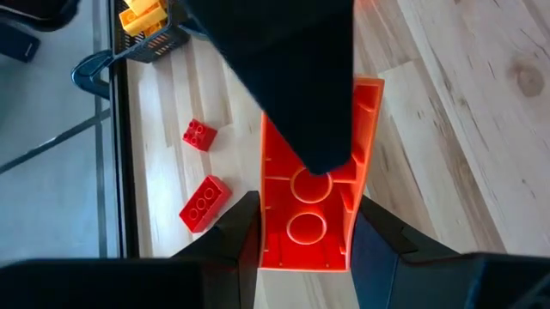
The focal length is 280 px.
**Towing the yellow block @ (x=134, y=22) and the orange block @ (x=310, y=202) away from the lens together, is the orange block @ (x=310, y=202) the trailing one?**
yes

**If depth keying removed only the more distant of the yellow block @ (x=134, y=22) and the orange block @ (x=310, y=202), would the orange block @ (x=310, y=202) stay in the picture?**
yes

**If the camera pans right, does the yellow block @ (x=134, y=22) leave the frame later or earlier than whatever is at the centre right now?**
earlier

**If a pointer landed on the orange block @ (x=310, y=202) when it was meant for the yellow block @ (x=134, y=22), which direction would correct it, left or right?**
left

**On a slide of this picture viewed from its reverse side, which way from the orange block @ (x=310, y=202) is the red block @ (x=209, y=198), right or left?**
right

**If someone viewed this photo upside down, would the red block @ (x=209, y=198) look lower than the yellow block @ (x=134, y=22) to them?**
no

